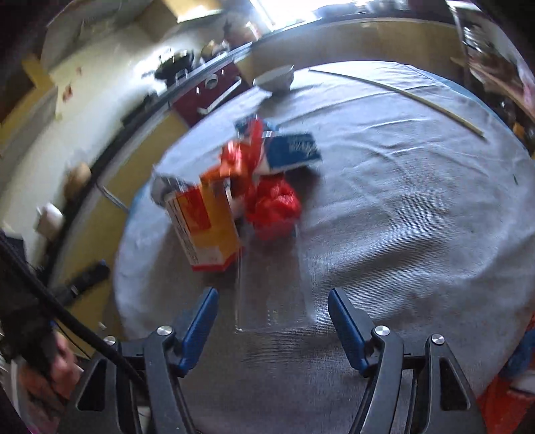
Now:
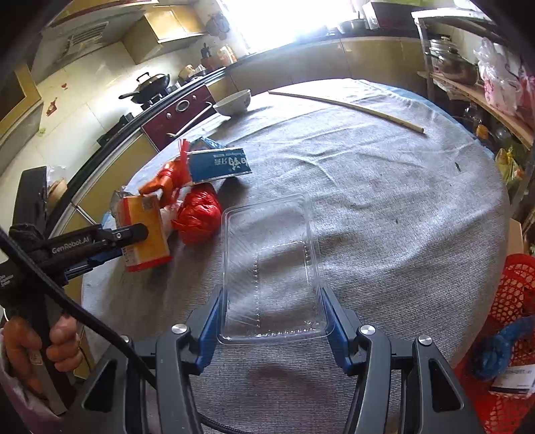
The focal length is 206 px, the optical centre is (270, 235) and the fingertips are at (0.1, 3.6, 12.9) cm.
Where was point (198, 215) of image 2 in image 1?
[278, 208]
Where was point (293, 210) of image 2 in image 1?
[378, 208]
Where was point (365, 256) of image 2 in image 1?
[450, 265]
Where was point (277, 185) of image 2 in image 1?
[354, 177]
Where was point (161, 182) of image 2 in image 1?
[234, 169]
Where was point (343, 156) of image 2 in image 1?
[416, 153]
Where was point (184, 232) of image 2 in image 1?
[262, 228]
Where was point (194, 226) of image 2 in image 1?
[274, 220]
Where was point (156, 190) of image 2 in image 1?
[226, 177]
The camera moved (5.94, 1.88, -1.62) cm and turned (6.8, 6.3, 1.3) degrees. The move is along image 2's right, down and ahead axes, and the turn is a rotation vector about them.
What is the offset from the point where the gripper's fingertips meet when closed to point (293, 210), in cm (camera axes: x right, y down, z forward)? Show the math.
Same point in image 1: (378, 208)
Lens distortion: too large to triangulate
Depth by eye ≈ 20.4 cm
Right of the camera = (x − centre x) × depth / focal length = (293 − 270) × 20.4 / 206 = 2.3 cm
Down from the camera = (y − centre y) × depth / focal length = (210 − 235) × 20.4 / 206 = -2.5 cm
Offset = (right, down, depth) − fingertips = (2.3, -2.5, 20.4) − (0.1, 3.6, 12.9) = (2.2, -6.1, 7.5) cm
Between the fingers? no
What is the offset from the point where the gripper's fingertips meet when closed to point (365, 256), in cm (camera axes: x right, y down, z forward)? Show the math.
Same point in image 1: (450, 265)
Lens distortion: too large to triangulate
Depth by eye ≈ 14.5 cm
Right of the camera ≈ 7.3 cm
Down from the camera ≈ 1.6 cm
Offset = (right, down, depth) − fingertips = (7.3, 1.6, 14.5) − (0.1, 3.6, 12.9) = (7.2, -2.0, 1.6) cm
Between the fingers? no
